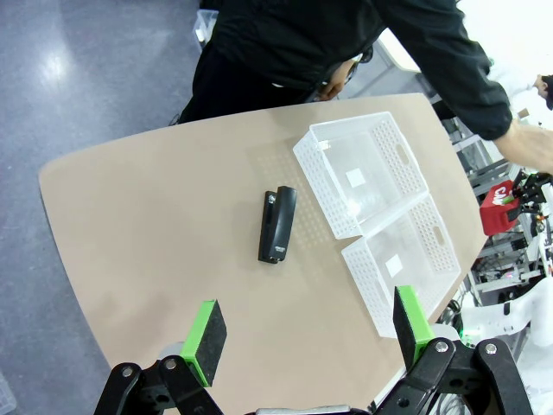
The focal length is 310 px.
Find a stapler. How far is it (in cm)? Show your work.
Pixel: (277, 225)
Opposite edges: (273, 262), (281, 186)
Apparent size = √((281 - 273)² + (262 - 186)²) = 76 px
True size ≈ 11.7 cm
Depth = focal length × true size / apparent size = 310 × 11.7 / 76 = 47.7 cm
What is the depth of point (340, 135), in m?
0.65
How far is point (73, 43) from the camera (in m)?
1.27
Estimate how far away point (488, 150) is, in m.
3.51
